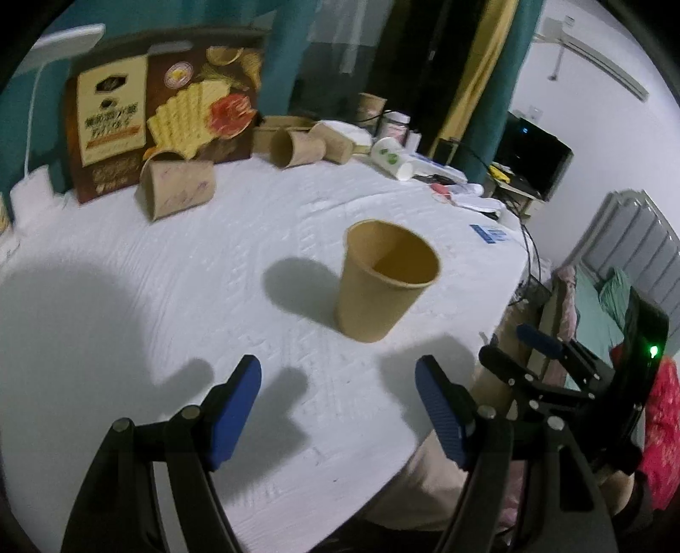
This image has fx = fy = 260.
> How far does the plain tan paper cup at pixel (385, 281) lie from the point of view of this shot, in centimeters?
15.2cm.
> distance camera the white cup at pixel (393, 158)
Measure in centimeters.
46.5cm.
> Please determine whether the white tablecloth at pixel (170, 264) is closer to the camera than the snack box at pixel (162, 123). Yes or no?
Yes.
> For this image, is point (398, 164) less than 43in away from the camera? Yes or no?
Yes.
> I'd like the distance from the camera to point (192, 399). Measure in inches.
5.8in.
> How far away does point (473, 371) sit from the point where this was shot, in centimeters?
22.1cm.
